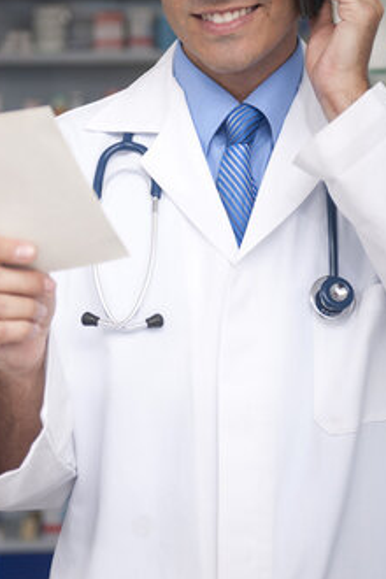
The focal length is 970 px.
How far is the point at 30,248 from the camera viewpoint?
1.00 metres

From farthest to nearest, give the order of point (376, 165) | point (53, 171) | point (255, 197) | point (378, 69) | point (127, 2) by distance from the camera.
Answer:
point (127, 2)
point (378, 69)
point (255, 197)
point (376, 165)
point (53, 171)

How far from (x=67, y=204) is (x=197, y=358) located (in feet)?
1.61

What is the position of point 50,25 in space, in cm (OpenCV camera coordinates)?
(-77, -142, 514)

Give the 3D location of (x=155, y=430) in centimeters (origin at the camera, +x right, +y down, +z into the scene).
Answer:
(-5, 20, 139)

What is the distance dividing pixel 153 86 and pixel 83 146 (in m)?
0.15

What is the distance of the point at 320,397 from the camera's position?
4.47ft

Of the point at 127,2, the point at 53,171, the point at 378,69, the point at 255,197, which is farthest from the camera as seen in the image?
the point at 127,2

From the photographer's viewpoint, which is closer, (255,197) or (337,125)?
(337,125)

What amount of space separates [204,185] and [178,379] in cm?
28

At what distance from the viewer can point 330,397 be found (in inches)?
53.7

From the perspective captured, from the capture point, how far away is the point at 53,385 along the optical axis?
1288 mm

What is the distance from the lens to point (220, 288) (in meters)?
1.40

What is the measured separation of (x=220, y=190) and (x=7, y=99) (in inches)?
164

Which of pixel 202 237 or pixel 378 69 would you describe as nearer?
pixel 202 237

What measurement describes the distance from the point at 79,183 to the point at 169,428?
56cm

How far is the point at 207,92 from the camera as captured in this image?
4.89 ft

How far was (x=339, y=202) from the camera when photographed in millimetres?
1242

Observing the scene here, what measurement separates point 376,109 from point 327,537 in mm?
594

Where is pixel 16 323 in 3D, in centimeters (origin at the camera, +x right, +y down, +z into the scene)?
(-19, 4, 105)

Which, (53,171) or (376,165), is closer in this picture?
(53,171)

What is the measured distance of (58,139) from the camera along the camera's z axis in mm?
891

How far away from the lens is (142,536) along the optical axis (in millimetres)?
1397
